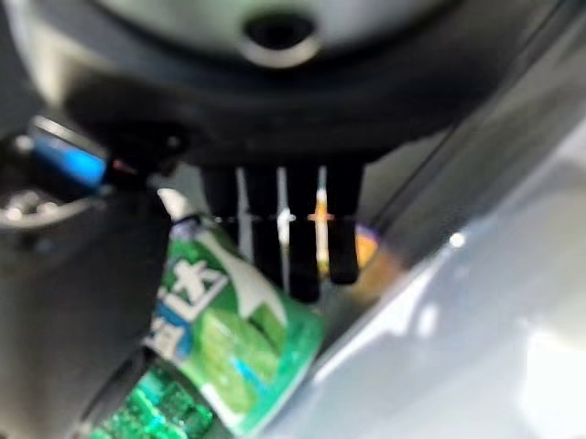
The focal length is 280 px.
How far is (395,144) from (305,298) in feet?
0.246

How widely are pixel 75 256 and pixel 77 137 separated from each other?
2.8cm

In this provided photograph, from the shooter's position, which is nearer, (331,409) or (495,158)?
(331,409)

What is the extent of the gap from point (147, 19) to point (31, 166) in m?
0.043

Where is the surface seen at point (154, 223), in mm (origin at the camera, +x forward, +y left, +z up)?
(62, 31, 1)

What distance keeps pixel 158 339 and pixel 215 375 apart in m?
0.020

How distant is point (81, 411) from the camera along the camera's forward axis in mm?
69

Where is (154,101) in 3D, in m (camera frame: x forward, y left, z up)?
(0.051, 0.025, 0.023)

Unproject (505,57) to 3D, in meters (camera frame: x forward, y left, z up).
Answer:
(0.047, -0.037, 0.029)

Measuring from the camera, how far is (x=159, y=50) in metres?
0.045

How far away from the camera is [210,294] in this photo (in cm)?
8.3

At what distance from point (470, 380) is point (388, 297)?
0.142ft

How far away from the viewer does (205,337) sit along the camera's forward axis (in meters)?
0.082

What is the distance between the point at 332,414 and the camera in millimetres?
62

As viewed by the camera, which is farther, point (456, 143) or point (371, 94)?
point (456, 143)

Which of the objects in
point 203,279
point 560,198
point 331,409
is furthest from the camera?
point 203,279

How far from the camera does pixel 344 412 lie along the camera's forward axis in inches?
2.39

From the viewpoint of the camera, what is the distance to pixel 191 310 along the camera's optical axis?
0.082m

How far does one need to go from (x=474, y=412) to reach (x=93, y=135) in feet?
0.283

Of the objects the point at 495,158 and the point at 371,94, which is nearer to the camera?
the point at 371,94

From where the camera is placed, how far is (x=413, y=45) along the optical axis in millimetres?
44

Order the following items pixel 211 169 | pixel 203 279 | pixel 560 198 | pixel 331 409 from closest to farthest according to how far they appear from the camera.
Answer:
pixel 560 198, pixel 331 409, pixel 203 279, pixel 211 169

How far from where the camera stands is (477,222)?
0.066 m
